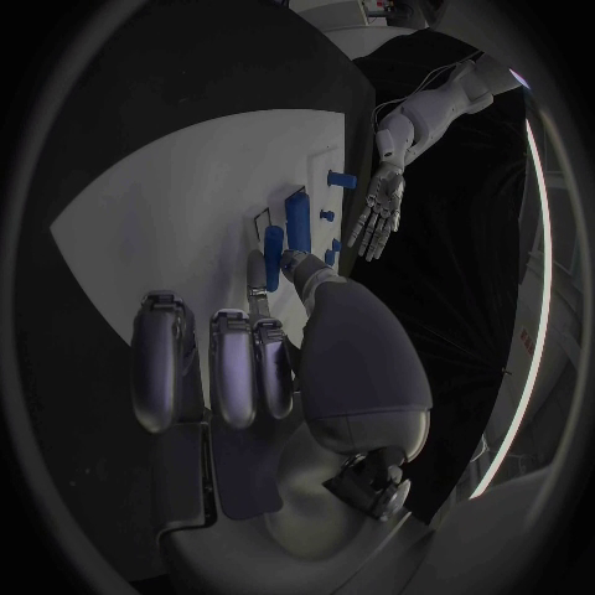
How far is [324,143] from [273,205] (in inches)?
5.90

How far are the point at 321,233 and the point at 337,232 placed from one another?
10.3 centimetres

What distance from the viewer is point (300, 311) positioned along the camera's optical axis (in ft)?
0.94

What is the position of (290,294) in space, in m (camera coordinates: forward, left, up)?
(0.226, 0.003, 0.003)

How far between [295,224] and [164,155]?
11.8 centimetres

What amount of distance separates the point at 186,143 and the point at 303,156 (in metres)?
0.14

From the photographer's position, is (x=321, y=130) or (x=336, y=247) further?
(x=336, y=247)

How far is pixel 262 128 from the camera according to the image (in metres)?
0.12

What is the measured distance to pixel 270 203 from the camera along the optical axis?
138mm

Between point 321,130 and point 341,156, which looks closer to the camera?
point 321,130

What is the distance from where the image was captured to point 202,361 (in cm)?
13.0

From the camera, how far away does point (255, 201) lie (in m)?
0.14

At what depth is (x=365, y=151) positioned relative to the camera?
1.464ft

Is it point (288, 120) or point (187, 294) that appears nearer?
point (187, 294)

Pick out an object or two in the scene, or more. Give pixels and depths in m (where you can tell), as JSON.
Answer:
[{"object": "peg", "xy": [272, 269]}, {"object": "block", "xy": [298, 220], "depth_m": 0.154}]

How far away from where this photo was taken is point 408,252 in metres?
0.68

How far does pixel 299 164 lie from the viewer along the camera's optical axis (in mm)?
173

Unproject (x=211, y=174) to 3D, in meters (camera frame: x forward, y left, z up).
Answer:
(0.095, 0.056, 0.067)
